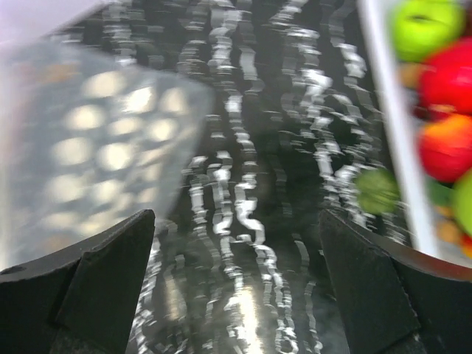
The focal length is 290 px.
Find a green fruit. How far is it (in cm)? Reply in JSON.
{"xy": [377, 188], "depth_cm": 33.5}
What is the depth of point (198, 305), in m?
0.401
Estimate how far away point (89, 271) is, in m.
0.086
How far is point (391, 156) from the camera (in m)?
0.348
